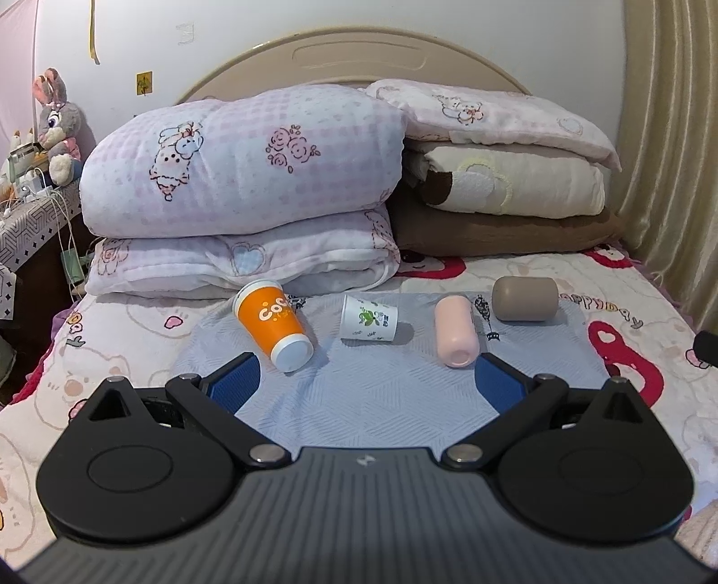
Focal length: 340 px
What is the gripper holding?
Nothing

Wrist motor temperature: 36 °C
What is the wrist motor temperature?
The wrist motor temperature is 36 °C.

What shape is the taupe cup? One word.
Cylindrical

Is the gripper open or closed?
Wide open

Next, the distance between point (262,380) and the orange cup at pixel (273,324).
Straight line: 8.0 centimetres.

